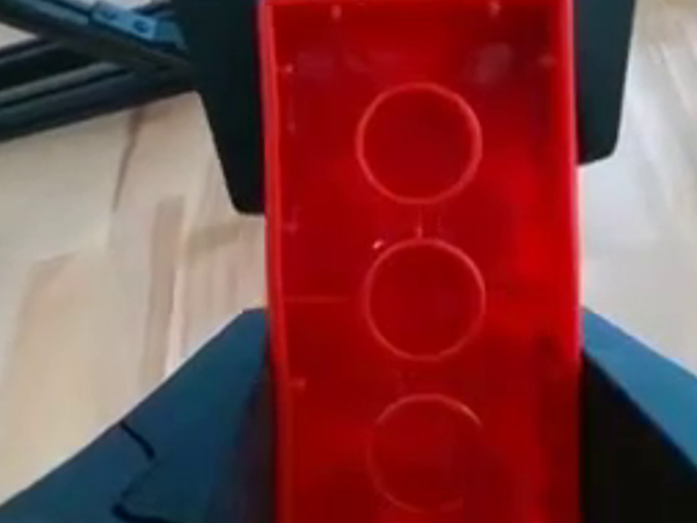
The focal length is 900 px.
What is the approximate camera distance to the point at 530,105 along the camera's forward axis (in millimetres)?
91

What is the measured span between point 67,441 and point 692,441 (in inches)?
14.48

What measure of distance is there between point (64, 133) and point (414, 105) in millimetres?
493

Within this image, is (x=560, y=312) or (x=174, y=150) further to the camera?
(x=174, y=150)

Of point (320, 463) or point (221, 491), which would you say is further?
point (320, 463)

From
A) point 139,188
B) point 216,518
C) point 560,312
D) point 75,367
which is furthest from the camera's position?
point 139,188

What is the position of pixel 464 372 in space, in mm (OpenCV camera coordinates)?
(12, 11, 93)

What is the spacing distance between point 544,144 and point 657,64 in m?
0.381

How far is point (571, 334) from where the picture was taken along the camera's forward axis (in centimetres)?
9.2

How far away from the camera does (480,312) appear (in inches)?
3.63

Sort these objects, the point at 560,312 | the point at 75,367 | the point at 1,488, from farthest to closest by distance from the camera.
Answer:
the point at 75,367, the point at 1,488, the point at 560,312

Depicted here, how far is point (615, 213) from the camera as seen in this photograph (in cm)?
39.2

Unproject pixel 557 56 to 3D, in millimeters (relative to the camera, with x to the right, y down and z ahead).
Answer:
(21, -21, 90)

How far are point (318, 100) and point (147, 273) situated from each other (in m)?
0.373

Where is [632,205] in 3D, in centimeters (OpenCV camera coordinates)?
(12.4, -2.5, 39.3)

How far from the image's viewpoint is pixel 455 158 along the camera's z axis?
0.301 ft

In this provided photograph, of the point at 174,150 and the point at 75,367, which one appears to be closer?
the point at 75,367

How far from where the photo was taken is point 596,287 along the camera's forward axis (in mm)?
372

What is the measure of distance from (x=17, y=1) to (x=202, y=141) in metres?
0.127

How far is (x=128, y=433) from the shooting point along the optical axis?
74 mm

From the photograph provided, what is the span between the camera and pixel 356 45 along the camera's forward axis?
3.61 inches

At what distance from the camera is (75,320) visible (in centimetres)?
44.6
